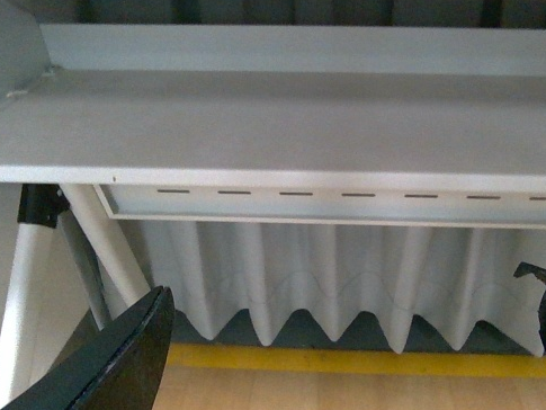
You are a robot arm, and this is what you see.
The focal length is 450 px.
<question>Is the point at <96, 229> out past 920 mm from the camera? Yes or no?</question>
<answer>No.</answer>
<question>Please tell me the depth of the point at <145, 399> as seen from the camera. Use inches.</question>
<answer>3.5</answer>
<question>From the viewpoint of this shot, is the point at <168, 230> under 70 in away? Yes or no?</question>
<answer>Yes.</answer>
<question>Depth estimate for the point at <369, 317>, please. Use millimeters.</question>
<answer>844</answer>
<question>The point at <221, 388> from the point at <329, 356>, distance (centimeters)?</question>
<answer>19.5</answer>
